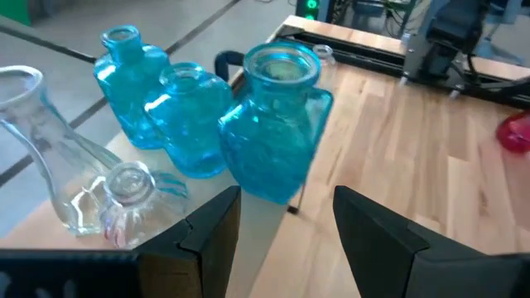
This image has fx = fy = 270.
Operator: Which direction of camera yaw, left or right, would take the blue vase near (127, 69) farther from the middle of the image?
Robot: Right.
Operator: If the wrist turned the camera away from the blue vase near (127, 69), would it be turning right or left?
Robot: Right.
